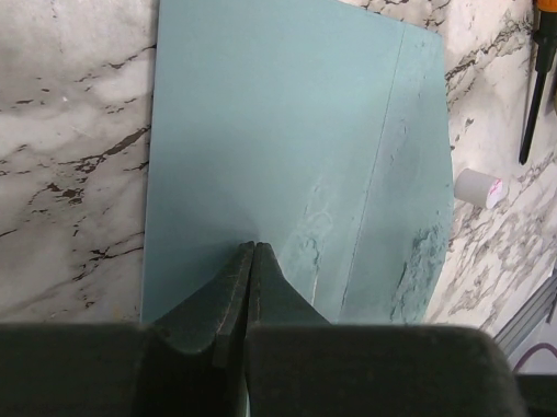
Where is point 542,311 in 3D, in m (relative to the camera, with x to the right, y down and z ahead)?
(0.380, 0.148, 0.622)

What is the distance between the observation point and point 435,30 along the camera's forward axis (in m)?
0.19

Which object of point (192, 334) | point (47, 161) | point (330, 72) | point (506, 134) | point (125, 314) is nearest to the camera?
point (192, 334)

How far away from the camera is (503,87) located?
267 millimetres

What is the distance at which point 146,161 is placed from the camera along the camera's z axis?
0.378 feet

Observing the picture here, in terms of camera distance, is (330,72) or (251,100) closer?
(251,100)

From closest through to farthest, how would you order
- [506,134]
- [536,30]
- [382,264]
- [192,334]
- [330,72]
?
[192,334] → [330,72] → [382,264] → [536,30] → [506,134]

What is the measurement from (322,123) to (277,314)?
0.09 metres

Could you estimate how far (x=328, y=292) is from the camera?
0.647 ft

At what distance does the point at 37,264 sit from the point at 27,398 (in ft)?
0.28

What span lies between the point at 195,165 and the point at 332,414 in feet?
0.34

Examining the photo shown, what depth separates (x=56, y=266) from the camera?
108 millimetres

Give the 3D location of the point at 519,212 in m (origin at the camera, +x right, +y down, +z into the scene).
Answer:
(0.216, 0.004, 0.386)

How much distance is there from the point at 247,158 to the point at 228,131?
0.040 ft

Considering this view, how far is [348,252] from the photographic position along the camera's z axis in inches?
7.78

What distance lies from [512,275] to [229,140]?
418mm

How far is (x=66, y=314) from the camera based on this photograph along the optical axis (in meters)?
0.12

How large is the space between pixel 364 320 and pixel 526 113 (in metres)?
0.20

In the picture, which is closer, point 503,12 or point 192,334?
point 192,334

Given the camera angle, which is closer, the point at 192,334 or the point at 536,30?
the point at 192,334

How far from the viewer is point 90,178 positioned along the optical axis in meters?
0.11

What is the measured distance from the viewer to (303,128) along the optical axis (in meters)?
0.15

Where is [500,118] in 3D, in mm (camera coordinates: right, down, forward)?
(145, -59, 280)
